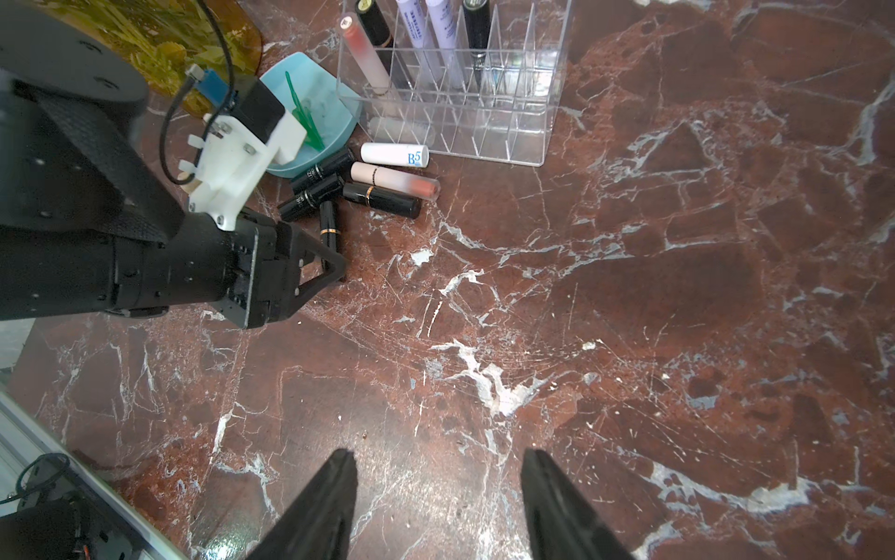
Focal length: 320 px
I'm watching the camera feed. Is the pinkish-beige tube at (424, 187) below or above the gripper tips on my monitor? Above.
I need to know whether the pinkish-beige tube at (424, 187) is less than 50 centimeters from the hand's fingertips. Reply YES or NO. YES.
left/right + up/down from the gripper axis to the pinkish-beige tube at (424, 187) Left: 1.4 centimeters and up: 3.0 centimeters.
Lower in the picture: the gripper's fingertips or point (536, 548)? Point (536, 548).
